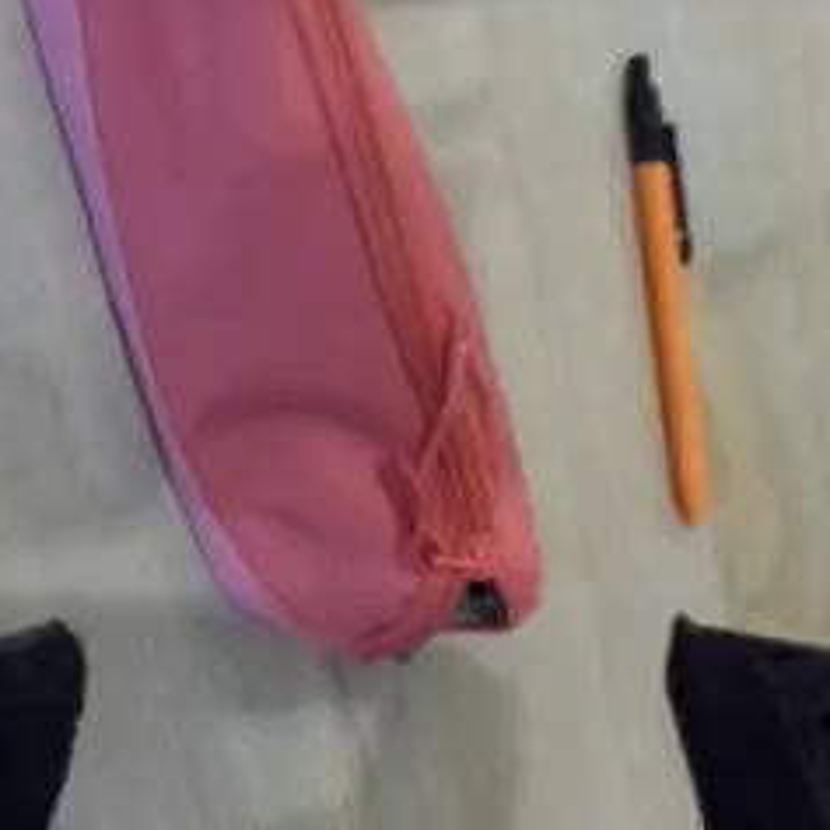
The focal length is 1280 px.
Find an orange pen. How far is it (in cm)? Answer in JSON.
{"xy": [660, 194], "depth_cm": 39.7}
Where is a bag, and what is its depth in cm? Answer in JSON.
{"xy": [295, 302], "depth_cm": 30.6}
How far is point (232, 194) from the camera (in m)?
0.304
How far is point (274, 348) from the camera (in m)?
0.313
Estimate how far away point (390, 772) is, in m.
0.394
